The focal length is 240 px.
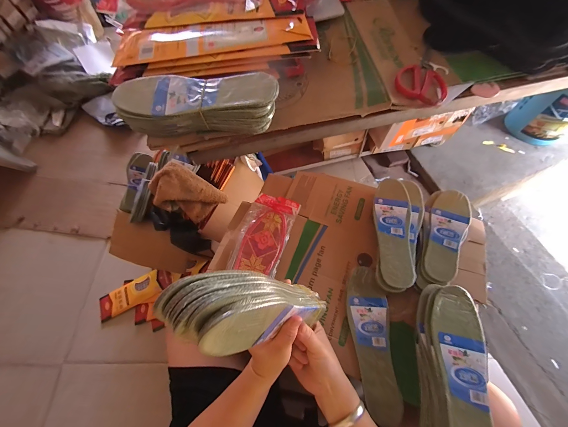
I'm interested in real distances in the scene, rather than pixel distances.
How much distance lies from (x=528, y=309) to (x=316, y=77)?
122.3 cm

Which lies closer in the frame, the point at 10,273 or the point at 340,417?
the point at 340,417

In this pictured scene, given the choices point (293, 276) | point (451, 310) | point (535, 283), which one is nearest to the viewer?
point (451, 310)

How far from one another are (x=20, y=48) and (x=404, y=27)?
243.8 cm

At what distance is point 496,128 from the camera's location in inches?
51.30

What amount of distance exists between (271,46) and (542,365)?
1318 millimetres

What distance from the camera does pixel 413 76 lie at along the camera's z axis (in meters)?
0.363

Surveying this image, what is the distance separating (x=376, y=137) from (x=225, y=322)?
1.005 m

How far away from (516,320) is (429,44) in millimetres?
1099

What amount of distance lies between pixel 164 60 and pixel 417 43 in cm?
41.4

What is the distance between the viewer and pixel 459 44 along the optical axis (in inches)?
16.06

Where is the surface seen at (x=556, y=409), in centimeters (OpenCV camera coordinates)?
(86.7, 62.4, 76.6)

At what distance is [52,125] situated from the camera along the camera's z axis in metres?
1.377

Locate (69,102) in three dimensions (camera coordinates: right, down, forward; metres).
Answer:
(-1.304, -0.677, 1.465)

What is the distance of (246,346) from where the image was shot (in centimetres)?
26.3

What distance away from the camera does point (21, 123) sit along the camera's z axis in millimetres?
1365

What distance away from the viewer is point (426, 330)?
1.314ft

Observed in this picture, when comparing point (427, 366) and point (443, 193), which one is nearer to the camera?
point (427, 366)

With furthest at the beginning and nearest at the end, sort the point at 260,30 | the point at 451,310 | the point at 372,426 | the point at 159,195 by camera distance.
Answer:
the point at 159,195 → the point at 451,310 → the point at 260,30 → the point at 372,426

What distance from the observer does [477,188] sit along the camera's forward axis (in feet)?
3.781

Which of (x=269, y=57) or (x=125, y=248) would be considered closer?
(x=269, y=57)

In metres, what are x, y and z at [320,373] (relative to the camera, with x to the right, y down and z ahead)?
(0.052, 0.229, 0.344)

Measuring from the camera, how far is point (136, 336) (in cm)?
95.3
